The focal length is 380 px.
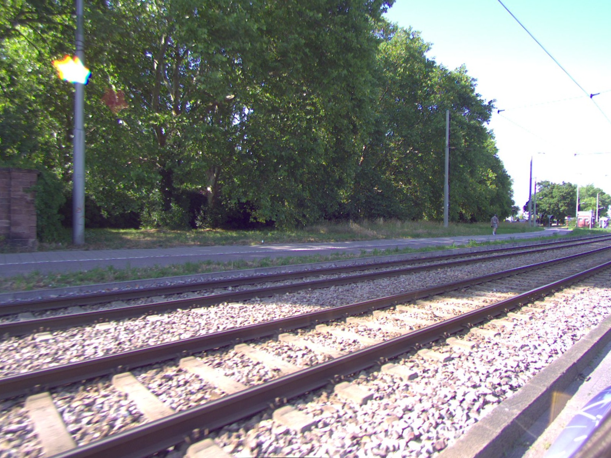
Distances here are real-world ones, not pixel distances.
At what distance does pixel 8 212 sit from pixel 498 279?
13312 millimetres

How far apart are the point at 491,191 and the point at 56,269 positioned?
249 ft

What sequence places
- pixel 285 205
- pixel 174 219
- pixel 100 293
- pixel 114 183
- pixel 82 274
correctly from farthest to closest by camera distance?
pixel 285 205 → pixel 174 219 → pixel 114 183 → pixel 82 274 → pixel 100 293

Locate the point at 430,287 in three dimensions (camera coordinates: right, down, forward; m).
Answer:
(2.39, 1.08, 7.45)

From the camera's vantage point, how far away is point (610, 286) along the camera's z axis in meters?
8.48

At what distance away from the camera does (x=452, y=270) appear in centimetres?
1022

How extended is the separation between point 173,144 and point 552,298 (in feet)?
56.0

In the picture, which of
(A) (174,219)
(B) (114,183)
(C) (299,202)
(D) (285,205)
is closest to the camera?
(B) (114,183)

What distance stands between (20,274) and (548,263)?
14617 millimetres

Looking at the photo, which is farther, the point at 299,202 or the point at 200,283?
the point at 299,202

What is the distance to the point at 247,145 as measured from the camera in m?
22.4

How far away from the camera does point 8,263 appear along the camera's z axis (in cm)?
854

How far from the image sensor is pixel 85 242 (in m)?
12.5

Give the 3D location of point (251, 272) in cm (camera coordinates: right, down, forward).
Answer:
(-136, 105, 941)

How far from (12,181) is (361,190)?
29.1m

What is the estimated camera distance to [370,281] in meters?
8.27

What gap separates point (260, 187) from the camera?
22782 millimetres

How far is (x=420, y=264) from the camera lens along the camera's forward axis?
12464mm

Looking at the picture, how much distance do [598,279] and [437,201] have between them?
3510cm

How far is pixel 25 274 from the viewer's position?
7.02 m

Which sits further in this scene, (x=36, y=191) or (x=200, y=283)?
(x=36, y=191)

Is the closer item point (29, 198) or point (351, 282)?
point (351, 282)

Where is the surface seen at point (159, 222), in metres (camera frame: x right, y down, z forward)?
(-7.66, -0.32, 19.51)
